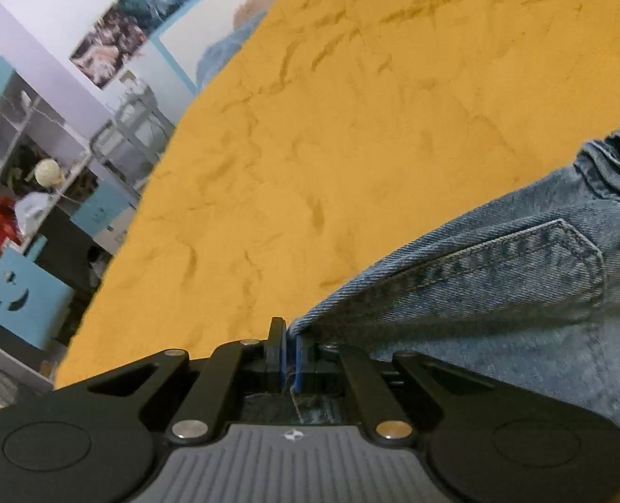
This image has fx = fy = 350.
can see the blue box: 1
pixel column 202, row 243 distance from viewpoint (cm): 50.4
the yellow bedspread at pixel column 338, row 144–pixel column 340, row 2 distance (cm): 67.6
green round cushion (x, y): not in view
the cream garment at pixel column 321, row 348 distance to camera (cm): no cream garment in view
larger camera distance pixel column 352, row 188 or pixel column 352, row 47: pixel column 352, row 47
